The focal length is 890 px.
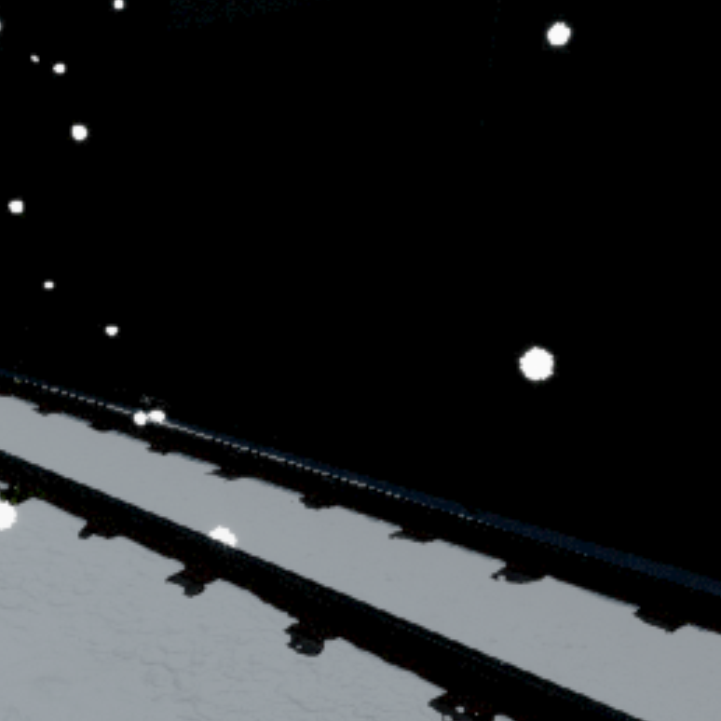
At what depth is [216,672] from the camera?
3.92 meters

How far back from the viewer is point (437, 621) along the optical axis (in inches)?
192

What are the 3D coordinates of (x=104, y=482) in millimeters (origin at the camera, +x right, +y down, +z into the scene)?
(-1998, 948, 6696)

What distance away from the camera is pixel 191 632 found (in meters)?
4.27

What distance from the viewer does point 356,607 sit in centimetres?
432

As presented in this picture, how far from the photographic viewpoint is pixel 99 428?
8611 millimetres

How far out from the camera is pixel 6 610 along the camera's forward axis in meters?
4.30

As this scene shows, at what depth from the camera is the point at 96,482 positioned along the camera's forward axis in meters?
6.68

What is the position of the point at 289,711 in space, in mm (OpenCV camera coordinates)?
(-314, 1448, 3683)

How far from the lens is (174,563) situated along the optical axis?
16.5 feet

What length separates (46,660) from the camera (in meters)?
3.85
